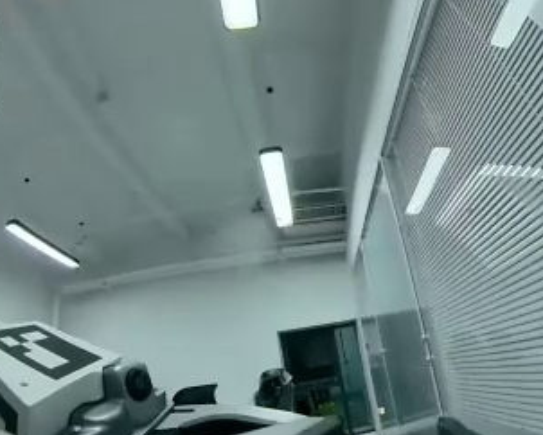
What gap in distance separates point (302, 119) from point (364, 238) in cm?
154.4

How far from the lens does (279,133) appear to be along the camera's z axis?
336.5 centimetres

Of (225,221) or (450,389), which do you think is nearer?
(450,389)

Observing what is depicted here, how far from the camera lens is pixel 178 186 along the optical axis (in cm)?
382.0

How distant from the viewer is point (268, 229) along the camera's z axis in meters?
4.42

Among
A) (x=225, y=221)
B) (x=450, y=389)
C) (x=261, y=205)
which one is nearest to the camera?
(x=450, y=389)

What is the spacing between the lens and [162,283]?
4.45 meters

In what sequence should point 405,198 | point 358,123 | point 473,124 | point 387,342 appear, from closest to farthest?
point 473,124, point 405,198, point 387,342, point 358,123

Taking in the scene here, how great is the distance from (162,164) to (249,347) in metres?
2.65

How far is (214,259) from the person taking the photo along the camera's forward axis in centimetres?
418.5

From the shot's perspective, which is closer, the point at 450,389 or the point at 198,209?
the point at 450,389

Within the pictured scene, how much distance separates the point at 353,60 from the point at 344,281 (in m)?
2.98

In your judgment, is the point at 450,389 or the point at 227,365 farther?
the point at 227,365

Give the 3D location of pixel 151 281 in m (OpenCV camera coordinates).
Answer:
(-1.949, 0.927, 4.497)

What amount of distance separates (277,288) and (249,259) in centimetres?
60.7

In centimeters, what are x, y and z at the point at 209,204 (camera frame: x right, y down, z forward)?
(-87.8, -19.9, 416.1)

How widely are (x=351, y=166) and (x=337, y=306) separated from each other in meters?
2.15

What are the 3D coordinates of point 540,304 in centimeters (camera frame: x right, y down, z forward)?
(60.5, 17.5, 39.6)

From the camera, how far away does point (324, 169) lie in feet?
12.55

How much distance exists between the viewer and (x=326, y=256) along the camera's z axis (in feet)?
13.97

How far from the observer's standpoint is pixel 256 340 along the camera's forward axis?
12.563 ft

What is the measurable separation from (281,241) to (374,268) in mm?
2082

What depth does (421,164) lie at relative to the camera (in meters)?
1.12
